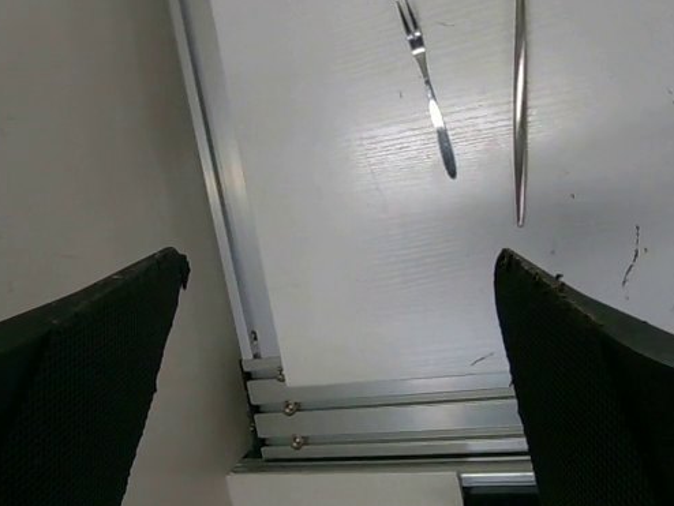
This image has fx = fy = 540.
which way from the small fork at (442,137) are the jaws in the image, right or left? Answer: left
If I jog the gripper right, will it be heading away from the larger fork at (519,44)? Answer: no
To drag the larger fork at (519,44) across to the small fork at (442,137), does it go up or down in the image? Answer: down
